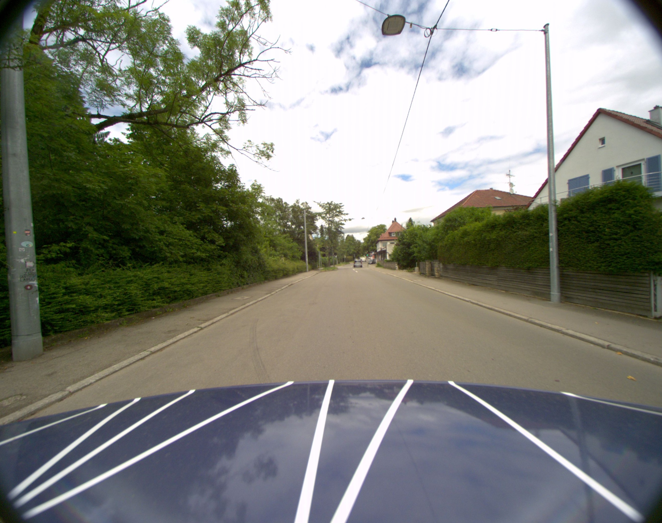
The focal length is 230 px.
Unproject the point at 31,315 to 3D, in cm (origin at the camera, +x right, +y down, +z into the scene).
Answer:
(-511, 87, 395)

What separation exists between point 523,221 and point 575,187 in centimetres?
1251

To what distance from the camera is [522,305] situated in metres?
7.32

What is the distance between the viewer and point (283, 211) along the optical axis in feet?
127

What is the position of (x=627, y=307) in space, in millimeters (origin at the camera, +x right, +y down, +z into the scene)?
(6744, 1000, 5318)

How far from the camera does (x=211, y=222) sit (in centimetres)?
1182

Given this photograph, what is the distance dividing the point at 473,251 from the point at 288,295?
9.25 metres

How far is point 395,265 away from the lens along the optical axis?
29.3 m

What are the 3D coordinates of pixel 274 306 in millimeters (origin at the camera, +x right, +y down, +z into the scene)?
(-2211, 1611, 8884)

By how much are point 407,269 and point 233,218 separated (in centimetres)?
2193

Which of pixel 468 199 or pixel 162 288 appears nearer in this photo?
pixel 162 288

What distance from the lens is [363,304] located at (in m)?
8.38

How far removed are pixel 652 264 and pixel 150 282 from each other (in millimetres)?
12063

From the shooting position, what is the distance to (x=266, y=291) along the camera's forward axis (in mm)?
13012

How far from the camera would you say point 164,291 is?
7.01 m

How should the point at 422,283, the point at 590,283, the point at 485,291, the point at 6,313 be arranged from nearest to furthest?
the point at 6,313 < the point at 590,283 < the point at 485,291 < the point at 422,283

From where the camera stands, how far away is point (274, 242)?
2503 cm

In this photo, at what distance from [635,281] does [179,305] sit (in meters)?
12.5

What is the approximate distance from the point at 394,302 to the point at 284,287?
810 centimetres

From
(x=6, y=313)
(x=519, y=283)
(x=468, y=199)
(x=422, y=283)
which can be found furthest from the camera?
(x=468, y=199)

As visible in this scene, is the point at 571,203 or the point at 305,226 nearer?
the point at 571,203

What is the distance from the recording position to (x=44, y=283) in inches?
183
